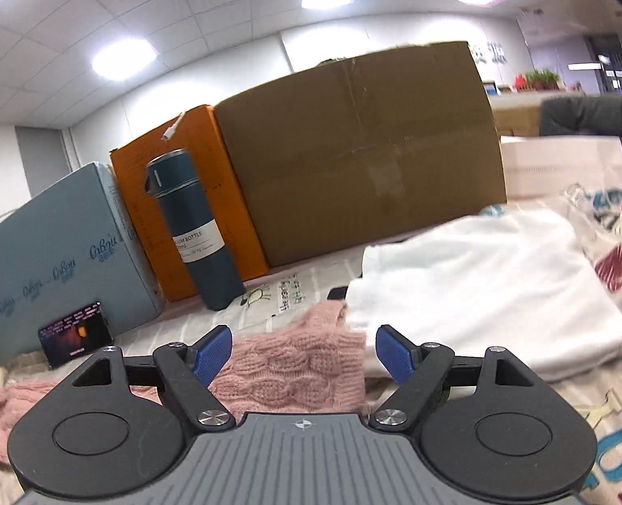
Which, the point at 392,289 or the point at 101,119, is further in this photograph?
the point at 101,119

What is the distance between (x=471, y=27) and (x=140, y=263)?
562.8 cm

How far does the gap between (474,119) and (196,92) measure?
12.788 feet

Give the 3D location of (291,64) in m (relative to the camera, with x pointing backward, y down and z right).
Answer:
(-3.385, -2.478, -0.240)

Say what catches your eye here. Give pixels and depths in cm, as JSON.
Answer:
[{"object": "folded white garment", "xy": [473, 280], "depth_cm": 23.2}]

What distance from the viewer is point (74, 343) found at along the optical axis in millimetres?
372

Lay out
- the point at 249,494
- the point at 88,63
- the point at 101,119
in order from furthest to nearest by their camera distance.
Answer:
the point at 101,119 > the point at 88,63 > the point at 249,494

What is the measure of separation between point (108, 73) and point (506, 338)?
3.835 meters

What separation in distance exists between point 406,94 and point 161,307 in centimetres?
52.4

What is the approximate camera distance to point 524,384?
0.064 meters

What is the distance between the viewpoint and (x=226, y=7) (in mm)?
2185

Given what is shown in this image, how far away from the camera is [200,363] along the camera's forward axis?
93 mm

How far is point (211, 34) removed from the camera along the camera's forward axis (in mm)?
2666

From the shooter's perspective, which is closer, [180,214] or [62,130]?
[180,214]

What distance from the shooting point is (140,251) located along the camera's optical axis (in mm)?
461

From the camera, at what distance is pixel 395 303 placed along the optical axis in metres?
0.251

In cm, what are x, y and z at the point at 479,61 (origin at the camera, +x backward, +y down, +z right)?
(-358.2, -310.9, 276.3)

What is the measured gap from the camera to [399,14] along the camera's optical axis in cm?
327.6
